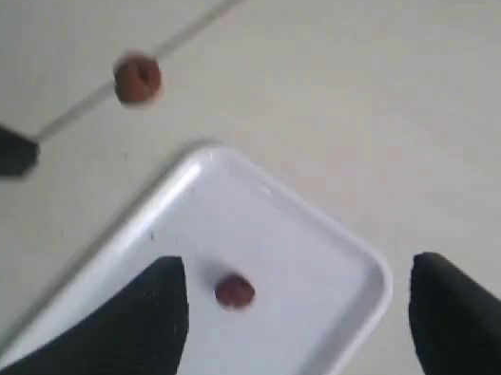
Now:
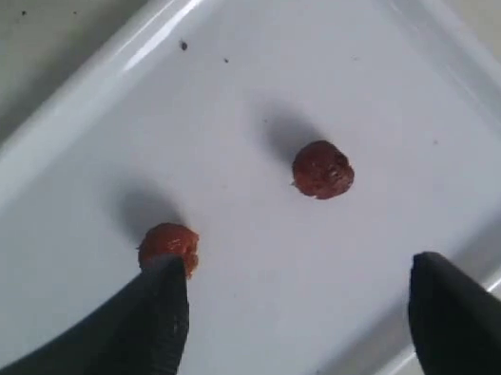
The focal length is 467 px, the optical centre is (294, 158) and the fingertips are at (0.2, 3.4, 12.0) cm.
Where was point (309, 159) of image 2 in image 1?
[224, 287]
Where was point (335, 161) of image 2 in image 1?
[241, 286]
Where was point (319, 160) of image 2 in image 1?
[231, 287]
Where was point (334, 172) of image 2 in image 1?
[241, 291]
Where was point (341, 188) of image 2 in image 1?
[248, 300]
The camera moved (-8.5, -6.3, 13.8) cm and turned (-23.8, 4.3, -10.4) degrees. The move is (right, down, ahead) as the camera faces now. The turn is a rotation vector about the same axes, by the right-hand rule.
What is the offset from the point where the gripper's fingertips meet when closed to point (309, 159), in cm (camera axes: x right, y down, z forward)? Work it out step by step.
Same point in image 1: (224, 287)
Lens distortion: small
With the camera's turn undone = (224, 287) rotated by (23.8, -4.3, 10.4) degrees = (185, 73)
Shift in x = 185 − 309 = -124 px
Pixels from centre = 185 − 294 = -109 px
Depth = (focal length × move right − pixels from centre × move ahead) / shift = (467 × (-8.5) − (-109) × 13.8) / (-124) = (-3969.5 − (-1504.2)) / (-124) = -2465.3 / (-124) = 19.9 cm
Right of the camera = (x − centre x) × depth / focal length = (309 − 294) × 19.9 / 467 = 0.6 cm
Down from the camera = (y − centre y) × depth / focal length = (159 − 158) × 19.9 / 467 = 0.0 cm
From the fingertips = (right, down, depth) − fingertips = (0.6, 0.0, 19.9) − (0.2, 3.4, 12.0) = (0.4, -3.4, 7.9) cm
Between the fingers? no
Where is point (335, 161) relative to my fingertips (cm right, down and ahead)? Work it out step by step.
Same point in image 1: (241, 286)
Lens distortion: small
With the camera's turn undone = (241, 286) rotated by (23.8, -4.3, 10.4) degrees = (202, 75)
Shift in x = 202 − 335 = -133 px
Pixels from centre = 202 − 294 = -92 px
Depth = (focal length × move right − pixels from centre × move ahead) / shift = (467 × (-8.5) − (-92) × 13.8) / (-133) = (-3969.5 − (-1269.6)) / (-133) = -2699.9 / (-133) = 20.3 cm
Right of the camera = (x − centre x) × depth / focal length = (335 − 294) × 20.3 / 467 = 1.8 cm
Down from the camera = (y − centre y) × depth / focal length = (161 − 158) × 20.3 / 467 = 0.1 cm
From the fingertips = (right, down, depth) − fingertips = (1.8, 0.1, 20.3) − (0.2, 3.4, 12.0) = (1.6, -3.3, 8.3) cm
Between the fingers? no
